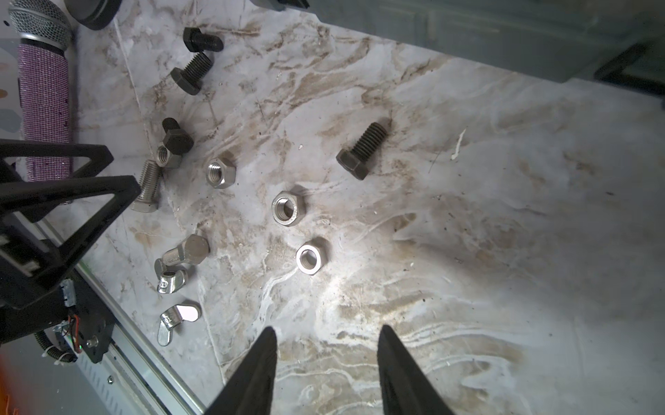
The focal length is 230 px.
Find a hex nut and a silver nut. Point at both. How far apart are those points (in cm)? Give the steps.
Hex nut: pixel (167, 160), depth ≈ 22.9 cm
Silver nut: pixel (220, 170), depth ≈ 21.0 cm
Gap across the image ≈ 6.2 cm
Depth gap = 22.9 - 21.0 = 1.9 cm
Distance = √(gap across the image² + depth gap²) = √(6.2² + 1.9²) = 6.5 cm
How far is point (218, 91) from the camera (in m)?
0.22
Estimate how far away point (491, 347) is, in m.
0.14
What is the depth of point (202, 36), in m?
0.21
